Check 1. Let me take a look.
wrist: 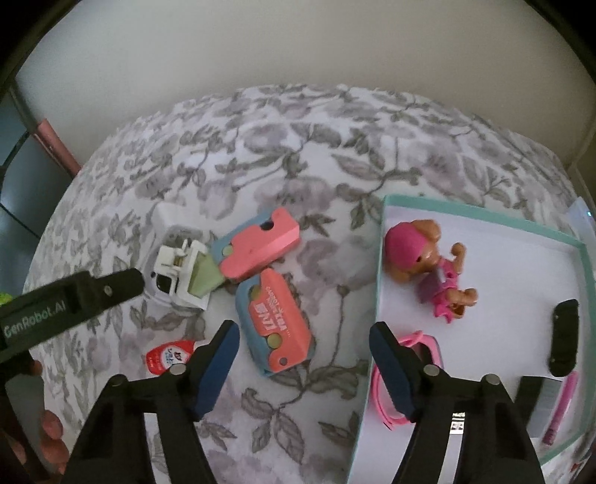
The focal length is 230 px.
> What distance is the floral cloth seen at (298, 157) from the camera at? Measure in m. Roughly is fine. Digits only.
0.25
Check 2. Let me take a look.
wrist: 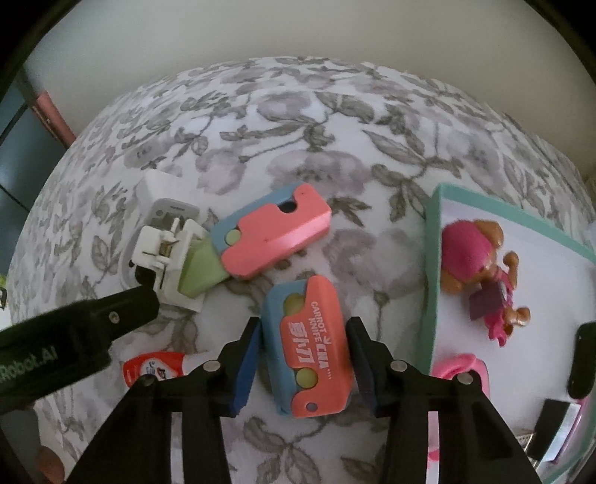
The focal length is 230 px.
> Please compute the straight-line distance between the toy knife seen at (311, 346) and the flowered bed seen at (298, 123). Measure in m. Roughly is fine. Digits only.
0.20
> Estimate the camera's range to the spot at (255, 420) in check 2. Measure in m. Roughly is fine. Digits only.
0.10
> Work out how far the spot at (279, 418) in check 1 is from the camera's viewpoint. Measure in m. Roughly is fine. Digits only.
0.13
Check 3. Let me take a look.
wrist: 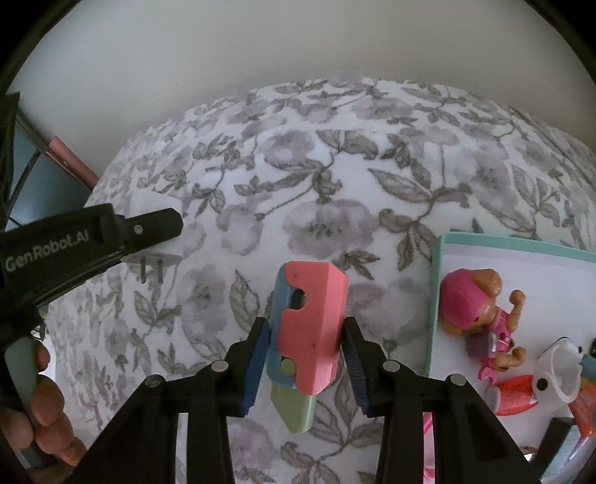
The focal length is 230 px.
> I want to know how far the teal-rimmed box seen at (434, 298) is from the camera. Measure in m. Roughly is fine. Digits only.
0.12
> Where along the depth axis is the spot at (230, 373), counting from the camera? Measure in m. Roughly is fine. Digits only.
0.07
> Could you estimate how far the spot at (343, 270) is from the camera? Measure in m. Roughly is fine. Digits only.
0.17
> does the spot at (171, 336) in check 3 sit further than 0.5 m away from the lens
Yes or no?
no
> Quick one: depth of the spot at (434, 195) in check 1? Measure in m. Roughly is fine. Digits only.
0.20
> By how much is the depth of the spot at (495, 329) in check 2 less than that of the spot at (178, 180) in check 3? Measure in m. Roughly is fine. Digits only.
0.22
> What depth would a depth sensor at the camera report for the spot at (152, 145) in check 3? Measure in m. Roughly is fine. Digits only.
0.43
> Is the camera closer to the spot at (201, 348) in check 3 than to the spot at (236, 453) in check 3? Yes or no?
no
